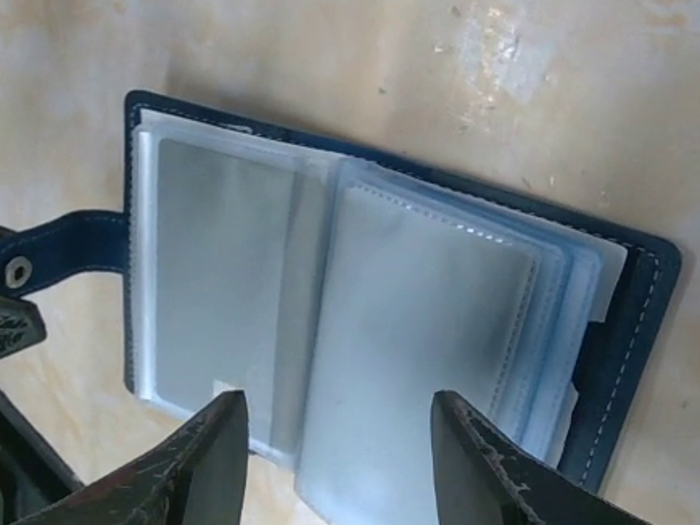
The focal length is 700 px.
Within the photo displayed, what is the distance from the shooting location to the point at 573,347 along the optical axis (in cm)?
14.2

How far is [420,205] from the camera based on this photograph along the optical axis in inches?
6.18

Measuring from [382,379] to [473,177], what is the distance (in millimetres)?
54

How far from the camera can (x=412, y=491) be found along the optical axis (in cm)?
17.4

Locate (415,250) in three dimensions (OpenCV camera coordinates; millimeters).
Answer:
(15, -3, 159)

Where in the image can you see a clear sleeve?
[407,337]

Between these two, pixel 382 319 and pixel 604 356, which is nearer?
pixel 604 356

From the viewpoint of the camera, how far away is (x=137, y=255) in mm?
216

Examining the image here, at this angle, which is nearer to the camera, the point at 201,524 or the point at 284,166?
the point at 201,524

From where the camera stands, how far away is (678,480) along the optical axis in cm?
14.2

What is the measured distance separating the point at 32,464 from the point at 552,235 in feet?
1.060

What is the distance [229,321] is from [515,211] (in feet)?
0.303

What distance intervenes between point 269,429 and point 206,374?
27mm

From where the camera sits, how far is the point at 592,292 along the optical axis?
0.138m

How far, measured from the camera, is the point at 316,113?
18.7 cm

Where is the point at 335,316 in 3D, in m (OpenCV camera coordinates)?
(-0.004, 0.014, 0.176)

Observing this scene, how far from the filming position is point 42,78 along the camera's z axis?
10.73 inches
